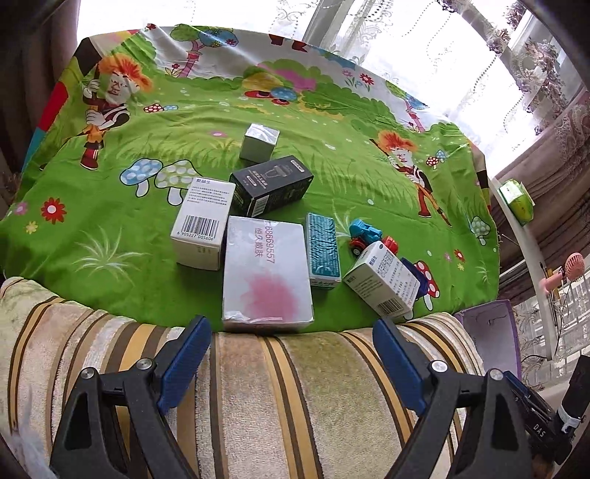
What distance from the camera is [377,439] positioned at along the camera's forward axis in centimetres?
8.8

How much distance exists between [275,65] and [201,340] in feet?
1.855

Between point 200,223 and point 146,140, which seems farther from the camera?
point 146,140

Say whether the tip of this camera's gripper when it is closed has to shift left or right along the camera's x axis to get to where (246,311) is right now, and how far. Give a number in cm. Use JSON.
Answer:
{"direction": "left", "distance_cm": 3.0}

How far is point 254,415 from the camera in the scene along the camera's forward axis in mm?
90

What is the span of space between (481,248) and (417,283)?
345mm

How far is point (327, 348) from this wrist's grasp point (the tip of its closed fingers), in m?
0.044

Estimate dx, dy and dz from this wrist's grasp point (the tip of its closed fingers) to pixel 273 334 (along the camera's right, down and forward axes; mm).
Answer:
(-13, 25, 33)

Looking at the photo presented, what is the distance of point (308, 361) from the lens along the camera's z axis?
131 millimetres

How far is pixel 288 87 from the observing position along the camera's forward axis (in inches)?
15.91

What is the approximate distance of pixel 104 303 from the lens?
0.446 ft

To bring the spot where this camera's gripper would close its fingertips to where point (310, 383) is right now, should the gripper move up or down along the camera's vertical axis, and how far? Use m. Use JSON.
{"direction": "down", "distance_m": 0.038}

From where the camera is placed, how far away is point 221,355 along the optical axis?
0.391 feet

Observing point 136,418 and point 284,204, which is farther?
point 284,204

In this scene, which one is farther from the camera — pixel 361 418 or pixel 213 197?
pixel 213 197

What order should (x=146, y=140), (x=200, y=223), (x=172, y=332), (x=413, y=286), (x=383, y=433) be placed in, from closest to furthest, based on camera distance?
(x=383, y=433) < (x=172, y=332) < (x=200, y=223) < (x=413, y=286) < (x=146, y=140)

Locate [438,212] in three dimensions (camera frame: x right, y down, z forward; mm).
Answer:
(302, -87, 389)

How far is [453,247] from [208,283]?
0.407 m

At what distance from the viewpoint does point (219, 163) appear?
0.254 meters

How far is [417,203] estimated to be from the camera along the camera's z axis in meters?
0.367

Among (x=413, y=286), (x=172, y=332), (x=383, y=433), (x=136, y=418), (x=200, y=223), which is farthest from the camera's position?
(x=413, y=286)

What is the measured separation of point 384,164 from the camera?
1.302ft

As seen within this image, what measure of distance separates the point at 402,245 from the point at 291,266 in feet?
0.641

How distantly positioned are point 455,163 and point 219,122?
0.530 meters

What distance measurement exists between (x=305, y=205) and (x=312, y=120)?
247mm

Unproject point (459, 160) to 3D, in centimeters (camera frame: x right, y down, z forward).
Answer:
(41.5, -23.3, 41.1)

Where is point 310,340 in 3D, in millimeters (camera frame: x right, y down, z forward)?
(14, 63, 158)
